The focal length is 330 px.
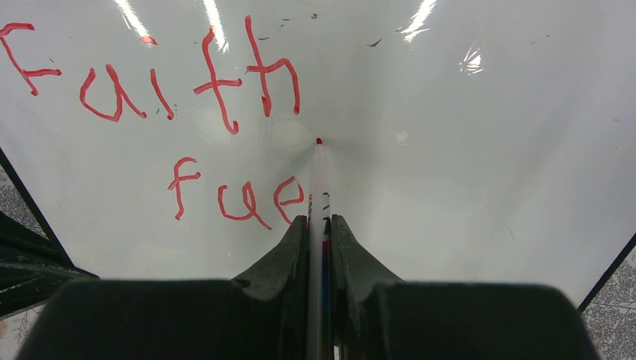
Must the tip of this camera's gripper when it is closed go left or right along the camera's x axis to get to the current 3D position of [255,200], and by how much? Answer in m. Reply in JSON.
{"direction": "left", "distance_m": 0.042}

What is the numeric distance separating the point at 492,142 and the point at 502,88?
32 mm

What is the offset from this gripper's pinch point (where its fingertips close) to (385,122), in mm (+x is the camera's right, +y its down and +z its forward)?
(36, -52, 29)

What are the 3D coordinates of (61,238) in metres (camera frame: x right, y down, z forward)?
(-0.188, 0.039, 0.232)

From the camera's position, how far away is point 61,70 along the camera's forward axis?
16.4cm

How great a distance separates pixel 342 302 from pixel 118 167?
0.185 m

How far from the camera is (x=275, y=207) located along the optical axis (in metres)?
0.214

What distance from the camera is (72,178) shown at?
7.97 inches

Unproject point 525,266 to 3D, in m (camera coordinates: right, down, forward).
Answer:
(0.155, 0.063, 0.244)

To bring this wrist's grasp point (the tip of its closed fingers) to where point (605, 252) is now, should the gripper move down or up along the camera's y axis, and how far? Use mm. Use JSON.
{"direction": "down", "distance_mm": 32}

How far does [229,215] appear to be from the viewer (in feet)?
0.715

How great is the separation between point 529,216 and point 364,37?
0.532 feet

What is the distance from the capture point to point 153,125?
18.1 cm

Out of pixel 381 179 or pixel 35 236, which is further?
pixel 35 236

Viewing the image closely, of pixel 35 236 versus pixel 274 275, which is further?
pixel 35 236

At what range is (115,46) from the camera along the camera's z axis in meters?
0.157

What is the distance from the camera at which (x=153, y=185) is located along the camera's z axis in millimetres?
205

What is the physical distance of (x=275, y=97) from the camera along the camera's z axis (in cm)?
17.1

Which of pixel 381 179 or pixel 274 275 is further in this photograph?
pixel 381 179

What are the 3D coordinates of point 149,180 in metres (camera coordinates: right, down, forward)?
(-0.108, -0.002, 0.202)

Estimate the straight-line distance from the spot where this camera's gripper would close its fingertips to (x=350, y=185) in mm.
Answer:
59

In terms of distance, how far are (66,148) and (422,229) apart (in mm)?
229

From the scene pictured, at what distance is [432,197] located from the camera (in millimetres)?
207

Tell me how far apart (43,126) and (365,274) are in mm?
205

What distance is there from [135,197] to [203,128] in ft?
0.242

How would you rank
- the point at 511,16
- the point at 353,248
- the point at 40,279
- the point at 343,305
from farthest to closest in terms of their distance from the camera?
the point at 40,279, the point at 511,16, the point at 353,248, the point at 343,305

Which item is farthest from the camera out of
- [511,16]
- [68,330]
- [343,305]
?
[511,16]
